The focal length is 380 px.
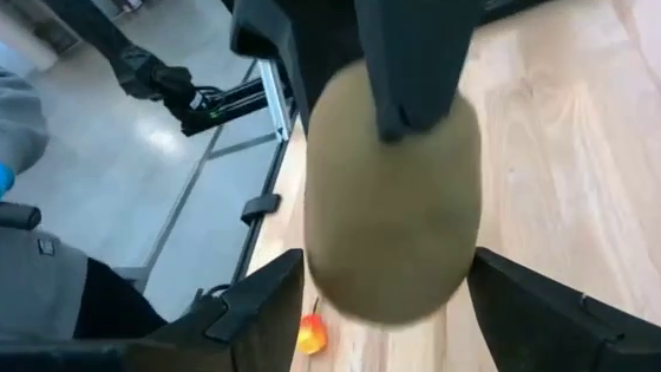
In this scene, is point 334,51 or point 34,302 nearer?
point 334,51

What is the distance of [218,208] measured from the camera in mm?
2129

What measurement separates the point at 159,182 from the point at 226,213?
941 mm

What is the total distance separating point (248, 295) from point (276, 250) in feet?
1.202

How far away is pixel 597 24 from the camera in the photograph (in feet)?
1.290

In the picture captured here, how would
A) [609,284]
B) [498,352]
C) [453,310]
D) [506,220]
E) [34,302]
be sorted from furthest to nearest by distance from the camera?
[34,302], [506,220], [453,310], [609,284], [498,352]

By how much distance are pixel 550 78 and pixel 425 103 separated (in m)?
0.377

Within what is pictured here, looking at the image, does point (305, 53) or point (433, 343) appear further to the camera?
point (433, 343)

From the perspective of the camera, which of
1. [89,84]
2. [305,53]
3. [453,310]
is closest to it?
[305,53]

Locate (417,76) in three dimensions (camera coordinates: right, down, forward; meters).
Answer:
(0.018, -0.023, 0.080)

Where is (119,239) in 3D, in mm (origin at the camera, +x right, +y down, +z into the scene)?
(-1359, 345, 2501)

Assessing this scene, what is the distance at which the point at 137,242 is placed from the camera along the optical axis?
236.1 cm

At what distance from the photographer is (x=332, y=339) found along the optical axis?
1.071 ft

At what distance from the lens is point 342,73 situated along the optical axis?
0.296 feet

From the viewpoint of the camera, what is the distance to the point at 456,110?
8.4 centimetres

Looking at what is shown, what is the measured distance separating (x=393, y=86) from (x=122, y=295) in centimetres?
86.9

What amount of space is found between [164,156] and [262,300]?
3.179 metres

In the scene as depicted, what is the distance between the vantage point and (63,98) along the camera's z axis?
439.4cm

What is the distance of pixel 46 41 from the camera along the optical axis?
14.186 ft

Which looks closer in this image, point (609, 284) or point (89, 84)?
point (609, 284)

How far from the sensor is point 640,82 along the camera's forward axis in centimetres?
32.5

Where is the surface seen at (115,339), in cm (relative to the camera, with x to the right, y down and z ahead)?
(-41.3, 29.5, 73.6)

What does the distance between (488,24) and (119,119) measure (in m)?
4.416
